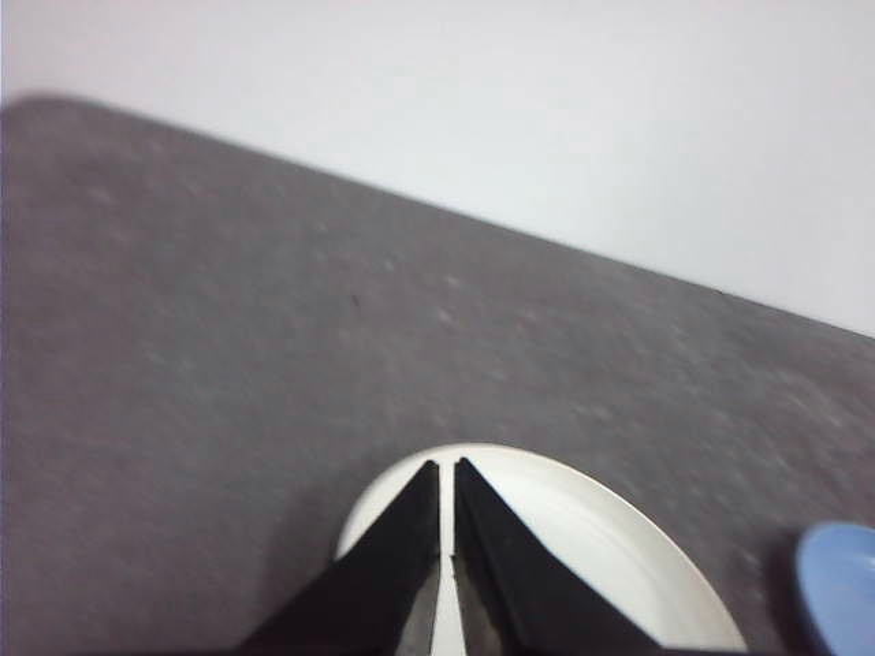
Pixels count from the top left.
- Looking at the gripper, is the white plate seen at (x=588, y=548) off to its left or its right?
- Right, that's it.
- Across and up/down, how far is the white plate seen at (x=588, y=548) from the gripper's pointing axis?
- It's 3.1 inches to the right and 6.6 inches down in the gripper's frame.
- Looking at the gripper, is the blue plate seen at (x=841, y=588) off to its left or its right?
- Right, that's it.
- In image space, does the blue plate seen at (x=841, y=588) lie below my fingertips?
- Yes.
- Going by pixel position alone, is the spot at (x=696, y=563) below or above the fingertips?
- In the image, the spot at (x=696, y=563) is below the fingertips.
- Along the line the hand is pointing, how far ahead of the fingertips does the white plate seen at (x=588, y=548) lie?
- Approximately 7.1 inches.
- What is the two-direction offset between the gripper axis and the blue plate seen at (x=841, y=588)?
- The alignment correction needed for the blue plate seen at (x=841, y=588) in the gripper frame is 9.6 inches to the right and 8.6 inches down.
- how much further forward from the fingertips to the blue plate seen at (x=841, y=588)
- Approx. 8.0 inches.
